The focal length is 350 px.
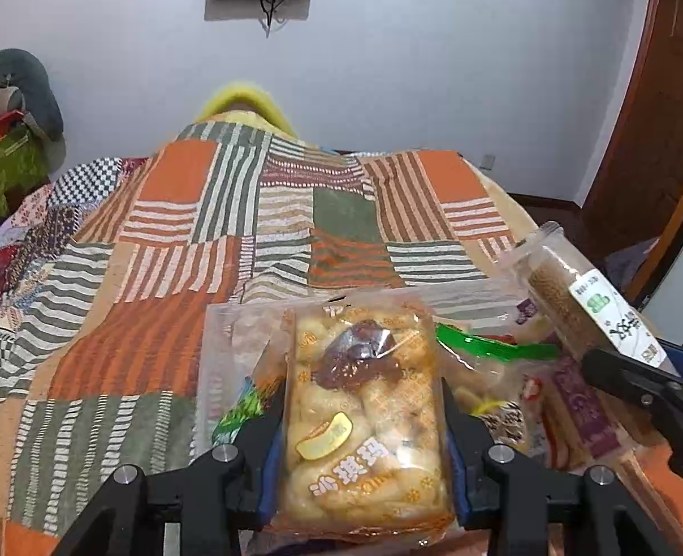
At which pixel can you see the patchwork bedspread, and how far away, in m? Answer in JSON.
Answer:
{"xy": [149, 283], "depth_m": 0.411}

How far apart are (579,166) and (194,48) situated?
7.503ft

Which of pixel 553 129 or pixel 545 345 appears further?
pixel 553 129

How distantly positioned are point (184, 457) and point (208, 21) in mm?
1476

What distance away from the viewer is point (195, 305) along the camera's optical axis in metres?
0.35

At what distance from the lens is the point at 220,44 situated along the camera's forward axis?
1109mm

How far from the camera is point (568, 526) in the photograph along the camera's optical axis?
2.15 inches

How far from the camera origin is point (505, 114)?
5.052ft

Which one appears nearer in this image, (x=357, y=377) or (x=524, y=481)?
(x=524, y=481)

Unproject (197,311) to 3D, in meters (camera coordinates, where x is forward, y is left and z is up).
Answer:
(0.338, 0.150, -0.033)

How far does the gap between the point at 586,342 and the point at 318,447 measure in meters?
0.13

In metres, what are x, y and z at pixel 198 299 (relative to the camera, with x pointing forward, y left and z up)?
(0.372, 0.163, -0.022)

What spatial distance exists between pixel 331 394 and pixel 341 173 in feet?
2.00

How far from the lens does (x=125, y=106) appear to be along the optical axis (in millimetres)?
1152

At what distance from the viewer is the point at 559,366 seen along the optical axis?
174mm

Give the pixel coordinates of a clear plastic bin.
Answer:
(228,339)

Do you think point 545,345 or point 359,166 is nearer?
point 545,345

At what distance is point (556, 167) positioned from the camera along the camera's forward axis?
181.7 centimetres

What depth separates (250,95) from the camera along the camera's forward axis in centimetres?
128.8
